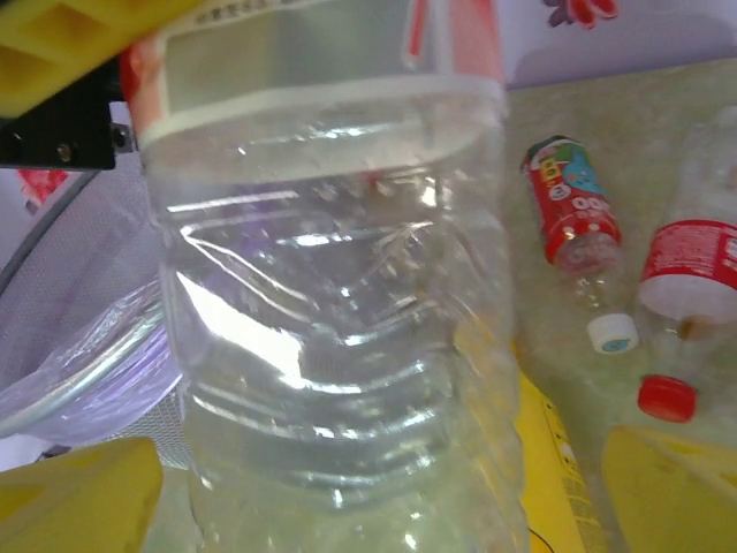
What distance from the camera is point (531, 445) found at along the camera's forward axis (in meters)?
0.274

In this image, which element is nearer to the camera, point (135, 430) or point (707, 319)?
point (135, 430)

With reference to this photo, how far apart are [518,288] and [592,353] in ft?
0.299

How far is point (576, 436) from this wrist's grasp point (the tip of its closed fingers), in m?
0.284

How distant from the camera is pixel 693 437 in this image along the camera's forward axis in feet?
0.941

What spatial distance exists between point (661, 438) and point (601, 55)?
56.4 cm

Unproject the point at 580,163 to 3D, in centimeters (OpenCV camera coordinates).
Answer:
(18.3, -10.0, 39.1)

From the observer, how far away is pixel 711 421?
0.287 m

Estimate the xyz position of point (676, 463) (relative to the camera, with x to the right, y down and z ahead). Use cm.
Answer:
(4.9, 3.0, 7.1)

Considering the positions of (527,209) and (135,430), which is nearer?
(135,430)

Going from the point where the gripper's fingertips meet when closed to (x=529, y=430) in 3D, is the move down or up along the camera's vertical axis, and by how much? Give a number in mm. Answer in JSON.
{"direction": "down", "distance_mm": 60}

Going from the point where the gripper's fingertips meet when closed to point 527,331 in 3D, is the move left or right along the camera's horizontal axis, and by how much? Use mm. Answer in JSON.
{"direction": "right", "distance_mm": 134}

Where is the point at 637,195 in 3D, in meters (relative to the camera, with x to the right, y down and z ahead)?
(0.243, -0.075, 0.407)

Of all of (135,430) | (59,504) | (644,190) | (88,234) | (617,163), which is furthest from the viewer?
(617,163)

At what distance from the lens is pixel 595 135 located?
0.472 meters

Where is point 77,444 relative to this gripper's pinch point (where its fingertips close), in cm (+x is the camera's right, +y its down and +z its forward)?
(-14.1, 4.2, 11.7)

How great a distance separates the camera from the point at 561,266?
36.7 centimetres

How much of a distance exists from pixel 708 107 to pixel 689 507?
48.2 cm

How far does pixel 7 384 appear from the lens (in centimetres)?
27.7

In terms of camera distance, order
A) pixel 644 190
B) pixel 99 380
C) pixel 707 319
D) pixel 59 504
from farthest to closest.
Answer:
pixel 644 190, pixel 707 319, pixel 99 380, pixel 59 504

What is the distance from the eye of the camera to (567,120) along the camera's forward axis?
50.8 cm

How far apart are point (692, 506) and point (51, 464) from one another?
0.106m

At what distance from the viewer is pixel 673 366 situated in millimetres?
315

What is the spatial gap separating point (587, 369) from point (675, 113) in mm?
281

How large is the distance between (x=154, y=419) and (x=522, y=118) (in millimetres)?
519

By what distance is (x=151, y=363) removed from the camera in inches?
7.08
